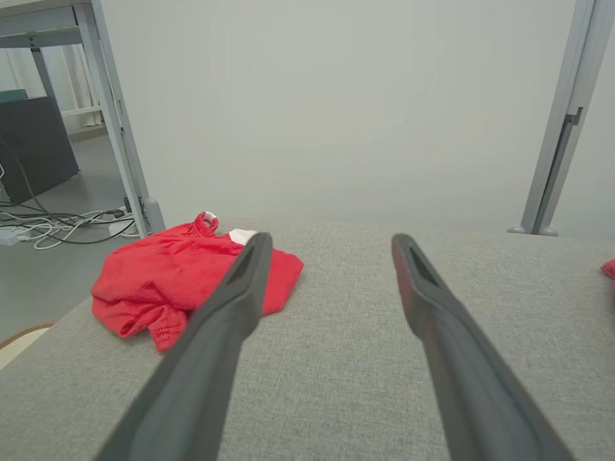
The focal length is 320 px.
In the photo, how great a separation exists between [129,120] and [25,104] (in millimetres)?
1098

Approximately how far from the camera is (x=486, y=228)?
0.69m

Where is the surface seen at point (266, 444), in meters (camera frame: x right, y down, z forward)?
(-0.025, 0.132, 0.198)

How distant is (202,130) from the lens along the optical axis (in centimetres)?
78.9

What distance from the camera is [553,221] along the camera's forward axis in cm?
64.3

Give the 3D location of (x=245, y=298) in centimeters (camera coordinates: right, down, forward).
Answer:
(-1.5, 1.7, 8.0)

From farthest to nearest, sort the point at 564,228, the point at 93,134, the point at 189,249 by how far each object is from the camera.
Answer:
the point at 93,134
the point at 564,228
the point at 189,249

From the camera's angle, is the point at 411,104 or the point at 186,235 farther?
the point at 411,104

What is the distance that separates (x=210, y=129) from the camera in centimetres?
78.0

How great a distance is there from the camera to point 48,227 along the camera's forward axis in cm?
137.2

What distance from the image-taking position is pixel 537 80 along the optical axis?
532 millimetres

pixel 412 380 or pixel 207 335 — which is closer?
pixel 207 335

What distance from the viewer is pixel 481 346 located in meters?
0.06

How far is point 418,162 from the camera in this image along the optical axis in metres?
0.67

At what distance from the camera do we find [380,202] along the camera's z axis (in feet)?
2.42

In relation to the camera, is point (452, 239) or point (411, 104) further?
point (411, 104)

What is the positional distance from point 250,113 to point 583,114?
68.8 cm

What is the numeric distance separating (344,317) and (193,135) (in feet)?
2.25

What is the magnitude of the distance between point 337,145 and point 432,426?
601 millimetres

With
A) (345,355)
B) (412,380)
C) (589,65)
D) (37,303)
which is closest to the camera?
(412,380)

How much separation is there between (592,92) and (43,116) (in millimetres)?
2105

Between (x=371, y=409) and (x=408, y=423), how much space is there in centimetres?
2.5

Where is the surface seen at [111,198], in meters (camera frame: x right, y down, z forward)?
(-0.948, -0.155, 1.613)
